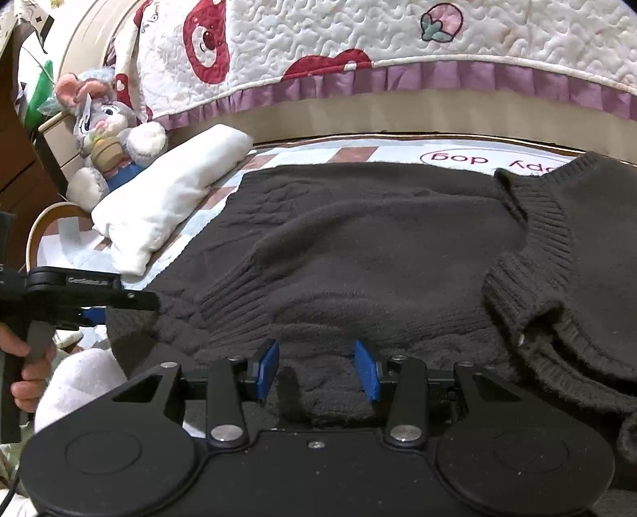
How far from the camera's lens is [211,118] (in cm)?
69.1

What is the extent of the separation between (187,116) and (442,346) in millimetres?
816

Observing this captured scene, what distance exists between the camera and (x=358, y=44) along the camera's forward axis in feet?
1.369

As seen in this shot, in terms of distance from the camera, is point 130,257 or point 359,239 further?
point 130,257

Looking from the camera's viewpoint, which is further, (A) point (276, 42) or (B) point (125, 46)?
(B) point (125, 46)

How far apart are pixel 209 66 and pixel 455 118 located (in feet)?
1.790

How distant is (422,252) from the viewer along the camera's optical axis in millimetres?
207

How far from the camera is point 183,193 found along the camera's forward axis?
0.439 metres

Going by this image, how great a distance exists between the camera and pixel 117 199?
0.482m

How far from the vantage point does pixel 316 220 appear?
23.1 cm

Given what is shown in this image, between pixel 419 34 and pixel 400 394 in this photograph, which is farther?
pixel 419 34

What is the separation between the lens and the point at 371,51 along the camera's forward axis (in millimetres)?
415

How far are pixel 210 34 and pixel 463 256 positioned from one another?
2.251 feet

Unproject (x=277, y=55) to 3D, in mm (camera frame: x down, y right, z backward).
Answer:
(-394, -77, -493)

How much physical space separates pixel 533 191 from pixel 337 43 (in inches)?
16.14

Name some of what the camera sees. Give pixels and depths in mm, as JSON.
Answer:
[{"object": "dark brown knit sweater", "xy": [360, 247], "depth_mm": 220}, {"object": "quilted bedspread", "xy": [360, 48], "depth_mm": 420}, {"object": "plush rabbit", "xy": [108, 133], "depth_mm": 639}]

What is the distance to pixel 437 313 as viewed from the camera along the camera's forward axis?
0.159m

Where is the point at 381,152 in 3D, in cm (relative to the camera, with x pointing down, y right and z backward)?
(-16.3, 9.7, -44.5)
